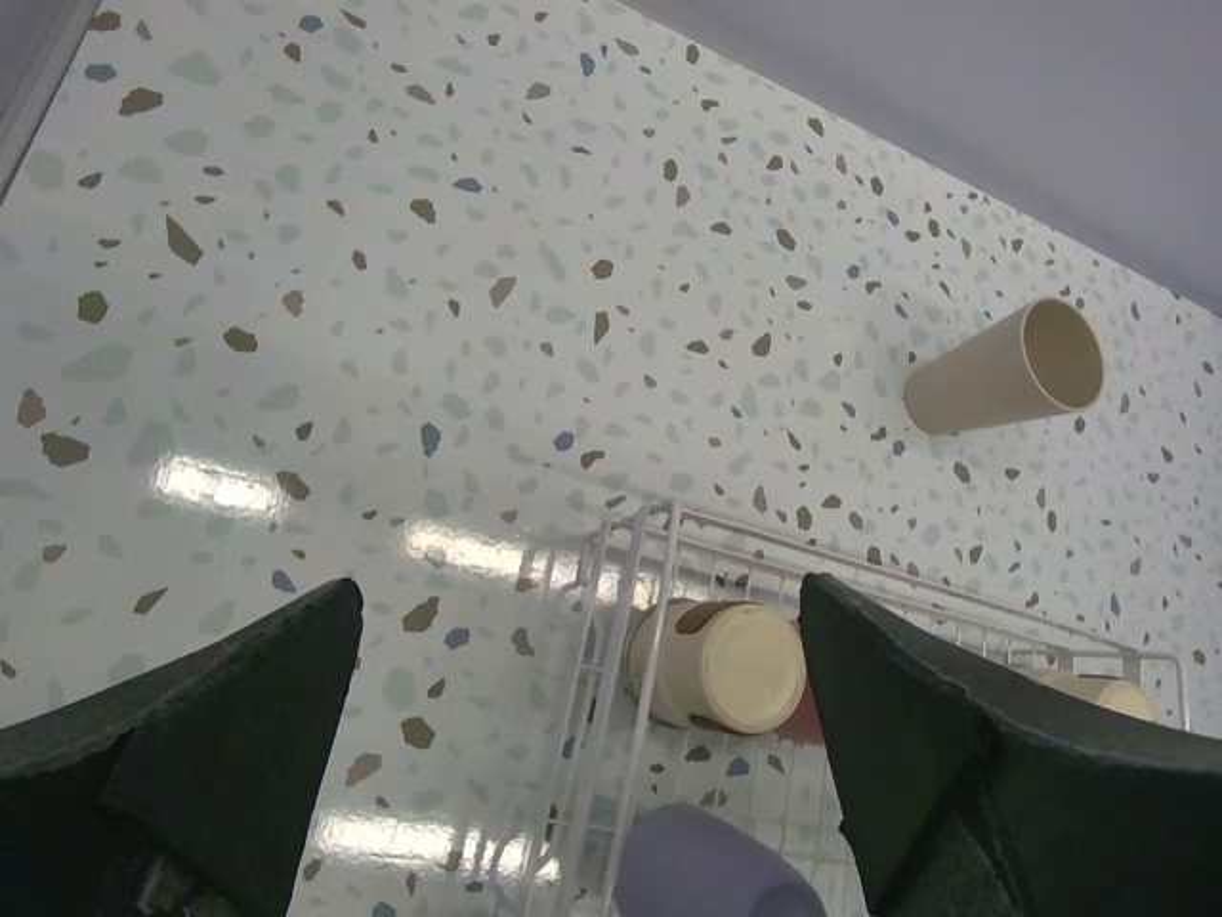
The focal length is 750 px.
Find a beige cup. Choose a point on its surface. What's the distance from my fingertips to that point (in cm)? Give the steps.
Where the fingertips would meet: pixel (582, 587), depth ≈ 14.8 cm
Beige cup: pixel (1024, 363), depth ≈ 51.4 cm
Forward = object depth - fingertip depth = 51.4 - 14.8 = 36.6 cm
Right of the fingertips ≈ 28.7 cm
Down from the fingertips ≈ -9.4 cm
Straight-line distance = √(forward² + right² + down²) = √(36.6² + 28.7² + (-9.4)²) = 47.5 cm
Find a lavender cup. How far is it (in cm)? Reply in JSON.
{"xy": [690, 864], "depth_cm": 36.6}
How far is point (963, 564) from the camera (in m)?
0.62
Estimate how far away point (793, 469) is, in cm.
57.4
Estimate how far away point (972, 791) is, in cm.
7.9
